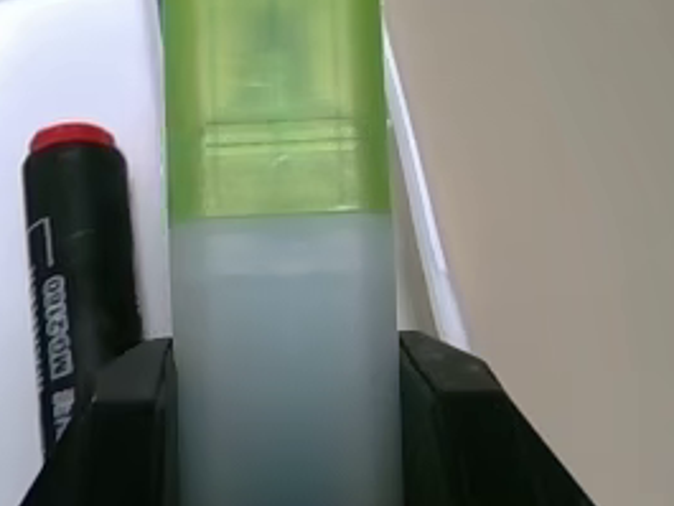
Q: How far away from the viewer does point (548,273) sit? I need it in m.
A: 0.174 m
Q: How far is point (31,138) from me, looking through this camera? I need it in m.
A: 0.189 m
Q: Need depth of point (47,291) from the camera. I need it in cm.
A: 16.2 cm
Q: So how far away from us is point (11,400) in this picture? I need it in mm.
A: 165 mm
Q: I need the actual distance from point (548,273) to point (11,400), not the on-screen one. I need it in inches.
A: 3.7 in
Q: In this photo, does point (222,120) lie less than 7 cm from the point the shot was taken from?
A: no
